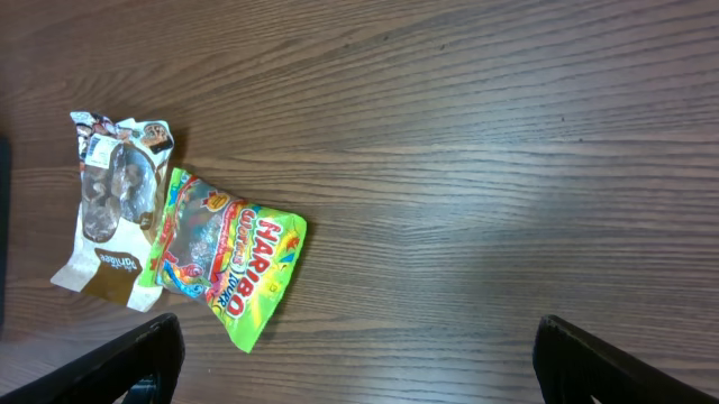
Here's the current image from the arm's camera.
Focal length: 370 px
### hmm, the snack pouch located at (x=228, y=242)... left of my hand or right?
Left

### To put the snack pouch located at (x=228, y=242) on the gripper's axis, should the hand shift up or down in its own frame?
Down

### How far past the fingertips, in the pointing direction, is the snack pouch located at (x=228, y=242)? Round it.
Roughly 0.25m

